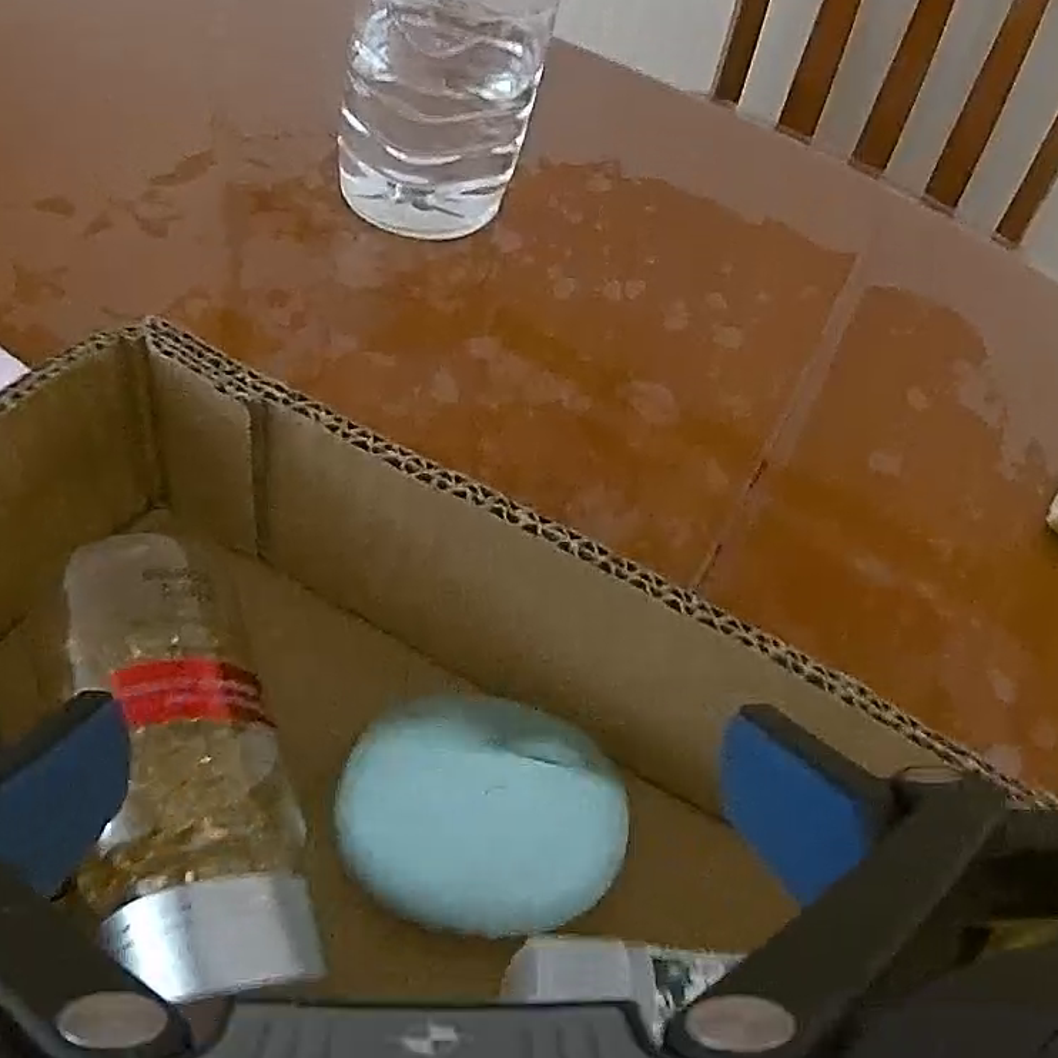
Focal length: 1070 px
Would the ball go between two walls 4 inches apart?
yes
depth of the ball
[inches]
The depth is 7.8 inches.
